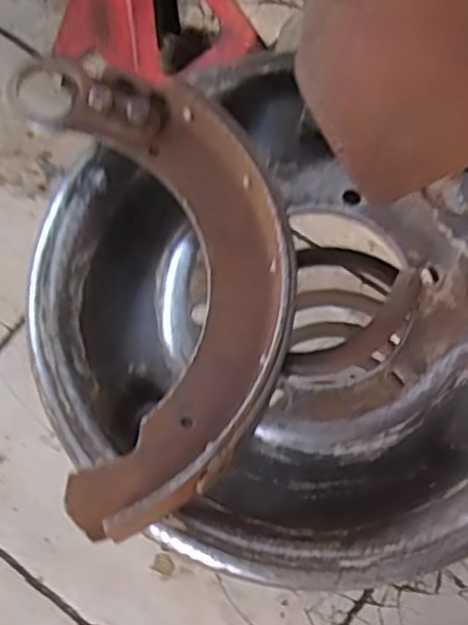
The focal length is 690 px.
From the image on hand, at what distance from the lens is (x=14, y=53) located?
2.552ft

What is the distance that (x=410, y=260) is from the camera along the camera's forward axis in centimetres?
34.5

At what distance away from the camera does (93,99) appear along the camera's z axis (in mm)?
342

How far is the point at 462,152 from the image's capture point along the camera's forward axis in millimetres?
273

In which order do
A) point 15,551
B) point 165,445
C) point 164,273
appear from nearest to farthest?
point 165,445, point 164,273, point 15,551

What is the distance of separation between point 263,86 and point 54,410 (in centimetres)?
20.6

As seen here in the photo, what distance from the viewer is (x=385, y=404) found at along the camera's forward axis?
0.31 meters

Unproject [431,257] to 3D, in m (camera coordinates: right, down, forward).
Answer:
(0.097, -0.025, 0.345)

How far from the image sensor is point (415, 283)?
0.33 metres

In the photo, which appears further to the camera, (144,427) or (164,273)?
(164,273)

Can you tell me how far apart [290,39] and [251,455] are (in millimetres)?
537

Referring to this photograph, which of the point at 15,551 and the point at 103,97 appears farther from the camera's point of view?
the point at 15,551

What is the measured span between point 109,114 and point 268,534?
0.21 metres

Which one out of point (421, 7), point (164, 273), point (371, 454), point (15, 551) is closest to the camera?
point (421, 7)

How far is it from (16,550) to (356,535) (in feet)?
1.29

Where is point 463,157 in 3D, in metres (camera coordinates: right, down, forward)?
(0.088, -0.057, 0.274)

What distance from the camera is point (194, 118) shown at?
34.5cm

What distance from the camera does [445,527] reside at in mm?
284

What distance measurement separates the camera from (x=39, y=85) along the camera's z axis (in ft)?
2.47

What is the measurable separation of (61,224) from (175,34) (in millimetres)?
459

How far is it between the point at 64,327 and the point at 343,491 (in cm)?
15.1

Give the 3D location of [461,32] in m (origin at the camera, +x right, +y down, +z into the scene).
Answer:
(0.075, -0.090, 0.243)
